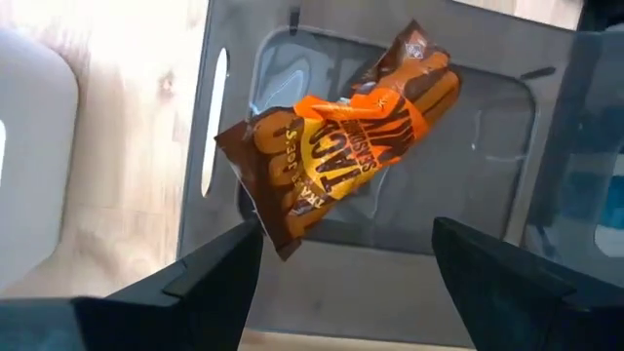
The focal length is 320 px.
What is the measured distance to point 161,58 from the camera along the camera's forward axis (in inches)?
6.67

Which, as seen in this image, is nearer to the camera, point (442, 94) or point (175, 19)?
point (442, 94)

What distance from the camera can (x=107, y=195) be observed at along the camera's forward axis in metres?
0.177

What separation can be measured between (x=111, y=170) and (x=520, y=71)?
25.1 centimetres

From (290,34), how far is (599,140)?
215 millimetres

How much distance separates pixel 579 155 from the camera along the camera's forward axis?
0.210 meters

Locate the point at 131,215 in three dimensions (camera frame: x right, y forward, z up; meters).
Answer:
(-0.105, 0.180, -0.021)

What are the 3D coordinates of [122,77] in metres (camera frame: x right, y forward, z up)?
(-0.103, 0.168, 0.054)

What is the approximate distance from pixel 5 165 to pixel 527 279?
0.180 metres

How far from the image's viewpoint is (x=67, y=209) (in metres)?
0.175

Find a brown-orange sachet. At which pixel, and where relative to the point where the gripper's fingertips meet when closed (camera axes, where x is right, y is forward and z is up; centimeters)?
(340, 155), offset (0.2, 3.5, 3.0)

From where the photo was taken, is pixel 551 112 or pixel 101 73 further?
pixel 551 112

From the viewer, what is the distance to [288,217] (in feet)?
0.478

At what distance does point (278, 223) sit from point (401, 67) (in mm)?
90

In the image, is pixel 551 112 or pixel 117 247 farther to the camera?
pixel 551 112

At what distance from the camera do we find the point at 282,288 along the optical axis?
0.198 m

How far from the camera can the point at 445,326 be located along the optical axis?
0.703 feet

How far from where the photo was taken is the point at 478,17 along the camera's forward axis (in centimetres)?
18.8
